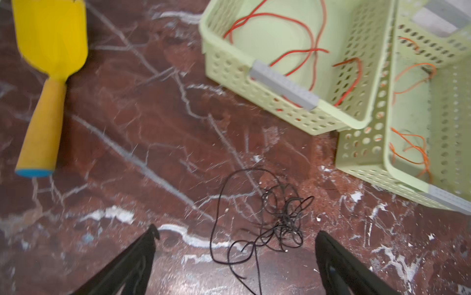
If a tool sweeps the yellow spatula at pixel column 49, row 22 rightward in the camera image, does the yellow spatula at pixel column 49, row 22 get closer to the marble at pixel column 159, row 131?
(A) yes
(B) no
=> (A)
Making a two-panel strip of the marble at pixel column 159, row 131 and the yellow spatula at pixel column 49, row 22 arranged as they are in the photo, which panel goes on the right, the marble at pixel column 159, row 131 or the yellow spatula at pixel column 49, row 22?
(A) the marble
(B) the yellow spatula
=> (A)
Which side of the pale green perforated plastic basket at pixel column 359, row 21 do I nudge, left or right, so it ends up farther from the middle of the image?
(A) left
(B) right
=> (A)
